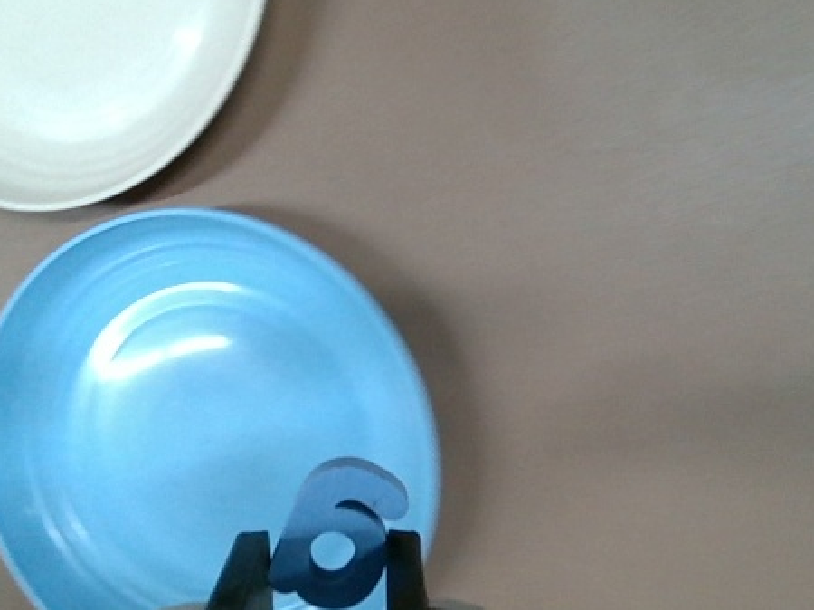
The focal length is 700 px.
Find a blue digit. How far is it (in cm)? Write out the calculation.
Location: (339, 534)
Edges: (309, 605), (371, 462)
Apparent size = √((371 - 309)² + (605 - 462)²) = 156 px
Actual size ≈ 3.2 cm
Depth = focal length × actual size / apparent size = 700 × 3.2 / 156 = 14.4 cm
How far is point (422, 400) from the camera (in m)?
0.250
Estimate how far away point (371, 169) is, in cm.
27.4
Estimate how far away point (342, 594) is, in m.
0.146
